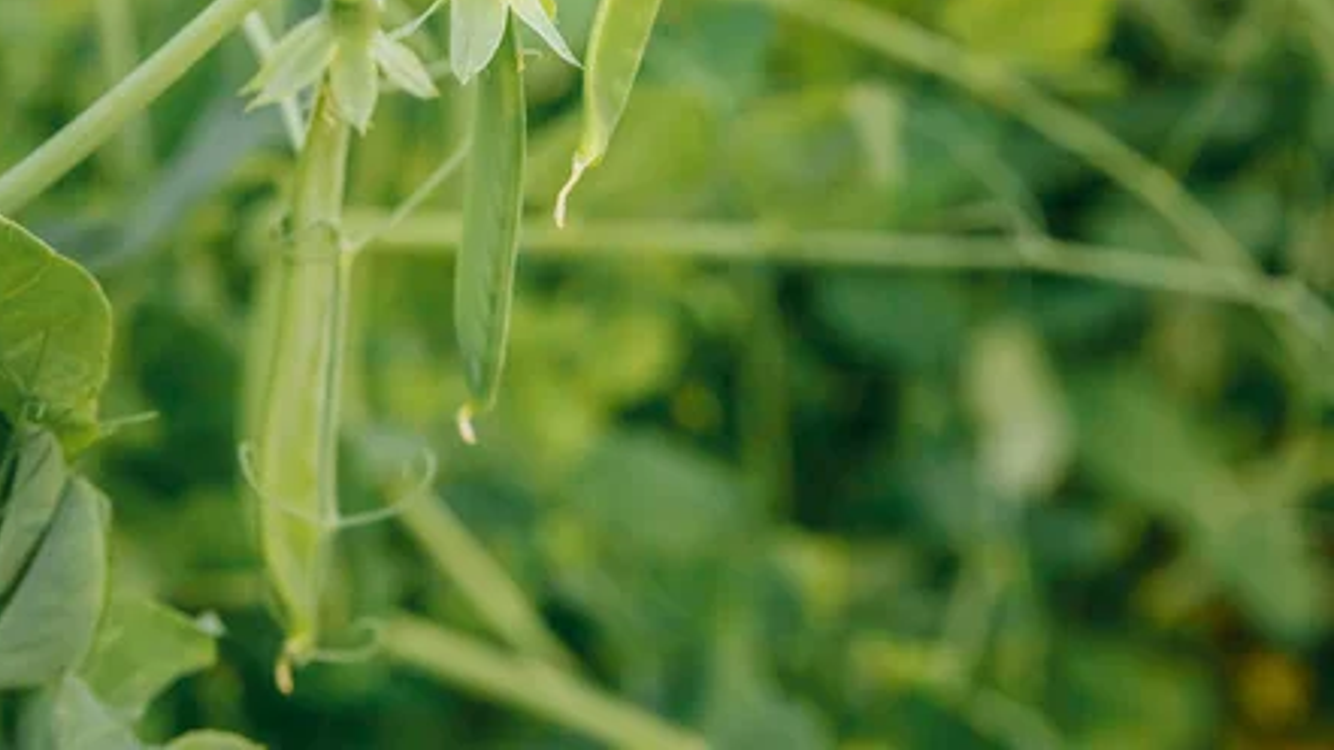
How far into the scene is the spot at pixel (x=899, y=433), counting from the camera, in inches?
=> Approx. 23.8 inches.
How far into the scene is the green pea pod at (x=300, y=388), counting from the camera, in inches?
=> Approx. 11.6 inches.
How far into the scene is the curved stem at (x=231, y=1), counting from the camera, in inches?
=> Approx. 10.5 inches.
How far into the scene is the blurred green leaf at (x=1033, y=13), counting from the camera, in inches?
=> Approx. 20.5 inches.
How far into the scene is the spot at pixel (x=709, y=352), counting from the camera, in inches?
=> Approx. 23.9 inches.
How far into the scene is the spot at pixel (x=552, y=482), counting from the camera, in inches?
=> Approx. 20.8 inches.
